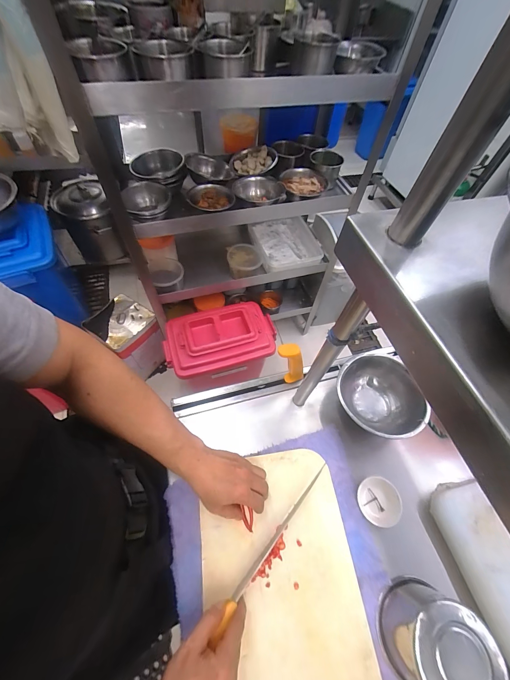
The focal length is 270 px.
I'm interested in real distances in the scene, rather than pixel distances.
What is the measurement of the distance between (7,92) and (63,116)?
78 mm

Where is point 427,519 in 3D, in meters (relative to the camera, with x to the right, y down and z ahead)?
(0.294, 0.306, 0.463)

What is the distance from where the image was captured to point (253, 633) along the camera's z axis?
0.38 metres

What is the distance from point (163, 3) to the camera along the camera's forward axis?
0.58 metres

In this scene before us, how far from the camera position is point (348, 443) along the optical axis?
529 mm

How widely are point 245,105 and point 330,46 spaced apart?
303 millimetres

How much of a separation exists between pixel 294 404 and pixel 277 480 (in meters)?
0.15

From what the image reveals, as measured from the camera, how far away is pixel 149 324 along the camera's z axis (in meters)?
1.22

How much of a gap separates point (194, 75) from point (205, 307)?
2.700 feet

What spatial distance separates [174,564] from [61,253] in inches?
61.83

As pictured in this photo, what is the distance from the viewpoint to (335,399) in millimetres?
581

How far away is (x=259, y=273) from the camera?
1.16 meters

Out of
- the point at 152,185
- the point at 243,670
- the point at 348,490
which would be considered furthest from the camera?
the point at 152,185

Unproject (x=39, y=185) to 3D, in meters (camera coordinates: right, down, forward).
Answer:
(-1.459, -1.050, 1.840)

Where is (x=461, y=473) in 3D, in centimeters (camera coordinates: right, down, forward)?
(37.8, 24.5, 49.7)

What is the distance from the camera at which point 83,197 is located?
131.6 centimetres

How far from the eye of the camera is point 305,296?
161.9cm

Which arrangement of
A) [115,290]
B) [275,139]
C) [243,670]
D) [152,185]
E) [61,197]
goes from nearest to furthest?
[243,670] < [152,185] < [275,139] < [61,197] < [115,290]

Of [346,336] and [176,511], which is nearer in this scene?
[346,336]

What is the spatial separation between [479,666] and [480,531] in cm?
16.4

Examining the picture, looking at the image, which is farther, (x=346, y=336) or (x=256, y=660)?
(x=256, y=660)

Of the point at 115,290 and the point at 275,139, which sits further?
the point at 115,290

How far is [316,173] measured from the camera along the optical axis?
965 millimetres
